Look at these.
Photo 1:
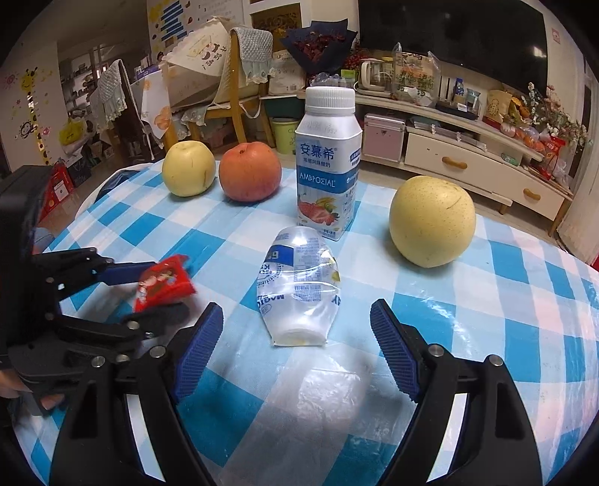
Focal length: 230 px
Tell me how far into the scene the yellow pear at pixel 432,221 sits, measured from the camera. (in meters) 0.146 m
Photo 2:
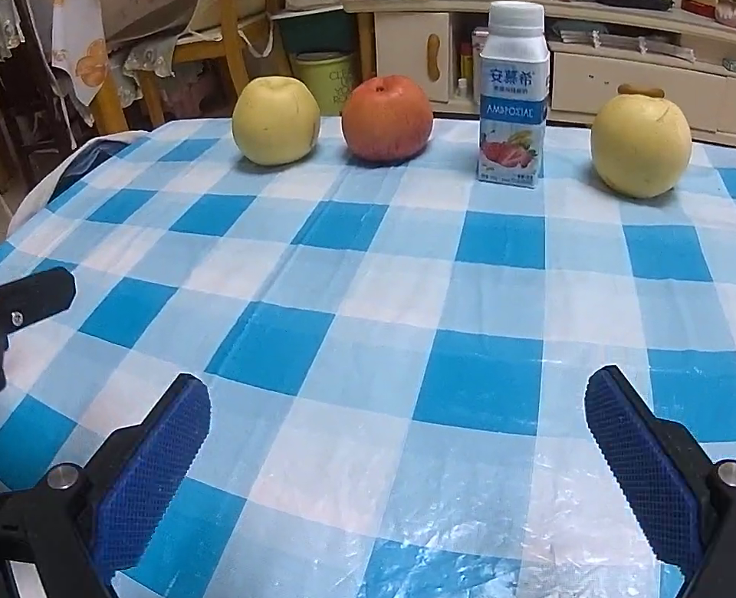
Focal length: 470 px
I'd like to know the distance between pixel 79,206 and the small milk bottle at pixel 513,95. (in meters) 0.411 m
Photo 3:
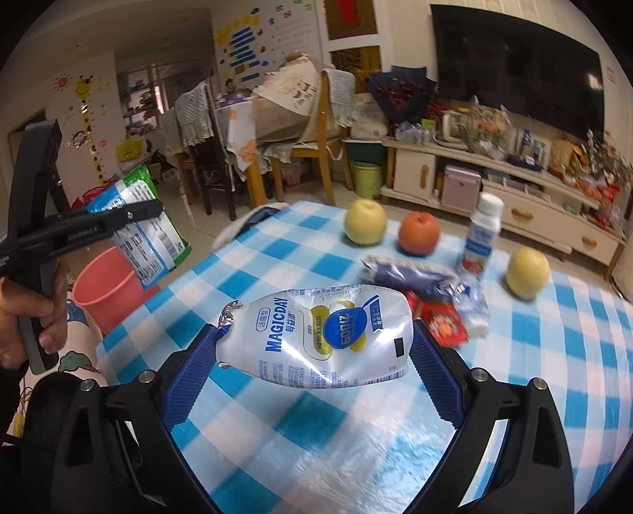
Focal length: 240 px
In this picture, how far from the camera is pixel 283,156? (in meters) 1.485 m
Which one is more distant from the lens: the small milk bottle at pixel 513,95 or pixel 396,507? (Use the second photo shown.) the small milk bottle at pixel 513,95
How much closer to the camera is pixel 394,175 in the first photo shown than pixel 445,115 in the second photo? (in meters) 0.245 m
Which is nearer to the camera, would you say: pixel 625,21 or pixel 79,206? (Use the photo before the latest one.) pixel 79,206
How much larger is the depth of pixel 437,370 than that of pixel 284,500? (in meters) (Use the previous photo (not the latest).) 0.041 m
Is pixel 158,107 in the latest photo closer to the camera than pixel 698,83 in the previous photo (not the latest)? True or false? false
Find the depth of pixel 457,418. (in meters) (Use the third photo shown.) 0.056 m
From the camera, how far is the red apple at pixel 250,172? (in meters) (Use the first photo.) 0.239 m
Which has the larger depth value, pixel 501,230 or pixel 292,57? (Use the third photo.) pixel 292,57
